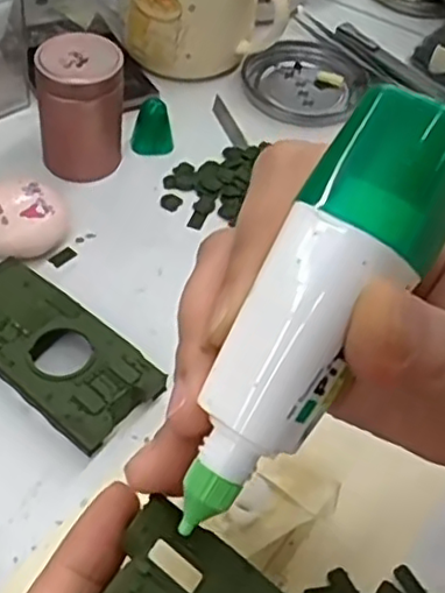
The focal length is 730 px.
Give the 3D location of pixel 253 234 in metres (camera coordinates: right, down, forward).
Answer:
(0.007, -0.014, 0.163)

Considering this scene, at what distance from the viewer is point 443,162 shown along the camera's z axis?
0.147 meters

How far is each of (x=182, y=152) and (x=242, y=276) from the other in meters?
0.283

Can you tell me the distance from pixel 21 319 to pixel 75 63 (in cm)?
13.5

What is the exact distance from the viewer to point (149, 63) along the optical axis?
0.467m

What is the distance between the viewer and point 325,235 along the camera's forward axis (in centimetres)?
14.3

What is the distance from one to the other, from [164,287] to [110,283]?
0.091ft

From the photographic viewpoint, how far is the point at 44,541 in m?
0.275

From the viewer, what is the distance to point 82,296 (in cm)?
35.9

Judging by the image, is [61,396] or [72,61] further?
[72,61]

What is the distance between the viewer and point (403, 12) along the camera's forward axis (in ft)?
1.819

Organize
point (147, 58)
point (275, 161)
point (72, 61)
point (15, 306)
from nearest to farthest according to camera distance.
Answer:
1. point (275, 161)
2. point (15, 306)
3. point (72, 61)
4. point (147, 58)

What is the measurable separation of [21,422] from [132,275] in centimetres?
9.9

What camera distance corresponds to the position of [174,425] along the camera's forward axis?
16.2cm

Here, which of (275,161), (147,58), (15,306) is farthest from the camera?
(147,58)

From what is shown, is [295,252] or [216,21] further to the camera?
[216,21]

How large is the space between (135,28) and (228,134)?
0.088 meters

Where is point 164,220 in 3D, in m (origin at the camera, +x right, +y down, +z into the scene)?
(-0.031, -0.040, 0.393)

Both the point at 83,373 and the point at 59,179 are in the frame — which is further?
the point at 59,179

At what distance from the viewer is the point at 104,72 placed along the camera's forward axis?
365 mm

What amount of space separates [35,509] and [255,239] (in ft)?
0.575

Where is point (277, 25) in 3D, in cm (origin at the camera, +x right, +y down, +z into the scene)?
(3.2, -16.1, 44.6)

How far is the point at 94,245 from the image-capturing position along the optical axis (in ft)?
1.235
